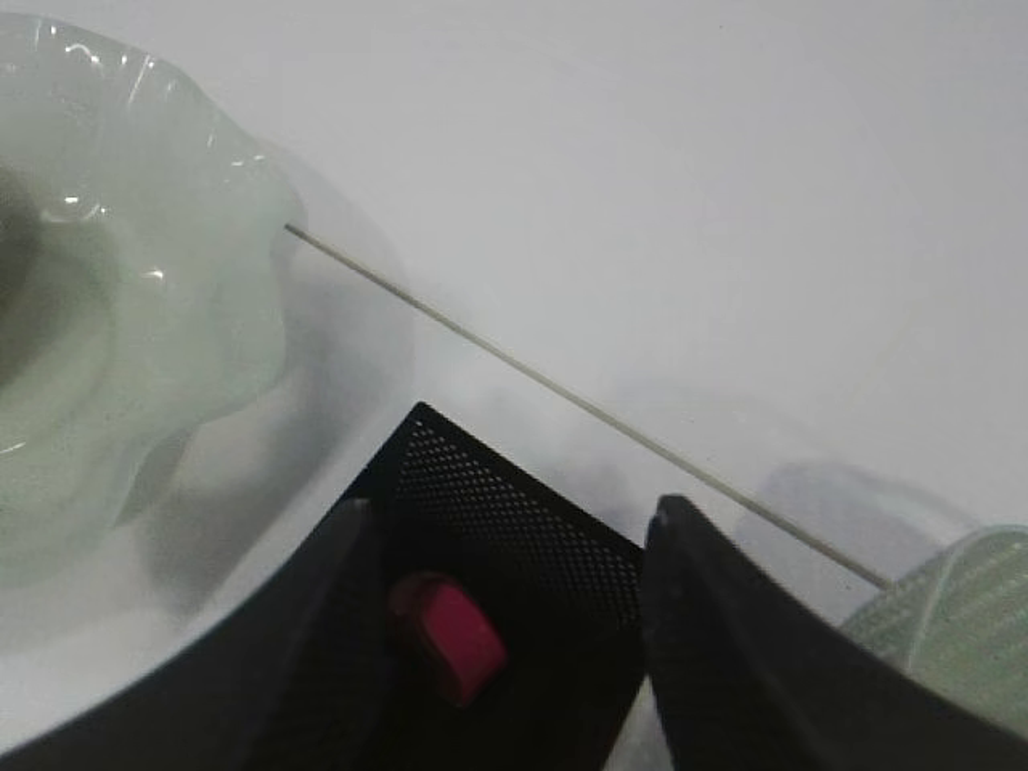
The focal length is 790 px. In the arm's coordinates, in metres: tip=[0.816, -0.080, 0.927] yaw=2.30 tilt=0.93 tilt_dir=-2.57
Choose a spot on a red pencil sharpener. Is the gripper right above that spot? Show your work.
Red pencil sharpener: pixel (452, 638)
Spot straight below the gripper: (420, 633)
Gap right in the image ≈ 0.009 m
Gap up in the image ≈ -0.002 m
Image right, in the arm's axes = (cos(yaw), sin(yaw)) = (cos(2.30), sin(2.30)) = (-0.666, 0.746)
Image up, in the arm's axes = (-sin(yaw), cos(yaw)) = (-0.746, -0.666)
Move = gap right * image right + gap up * image up = 0.009 * (-0.666, 0.746) + (-0.002) * (-0.746, -0.666) = (-0.005, 0.008) m
Target = tip + move = (0.816, -0.080) + (-0.005, 0.008) = (0.811, -0.072) m
Length of the move = sqrt((-0.005)^2 + 0.008^2) = 0.009 m
Lined up (within 0.02 m)? 0.009 < 0.02, so yes
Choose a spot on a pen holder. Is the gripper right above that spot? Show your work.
Pen holder: pixel (546, 554)
Spot straight below the gripper: (420, 633)
Gap right in the image ≈ 0.024 m
Gap up in the image ≈ 0.011 m
Image right, in the arm's axes = (cos(yaw), sin(yaw)) = (cos(2.30), sin(2.30)) = (-0.666, 0.746)
Image up, in the arm's axes = (-sin(yaw), cos(yaw)) = (-0.746, -0.666)
Move = gap right * image right + gap up * image up = 0.024 * (-0.666, 0.746) + 0.011 * (-0.746, -0.666) = (-0.024, 0.011) m
Target = tip + move = (0.816, -0.080) + (-0.024, 0.011) = (0.792, -0.069) m
Length of the move = sqrt((-0.024)^2 + 0.011^2) = 0.026 m
Lined up (within 0.02 m)? 0.026 >= 0.02, so no
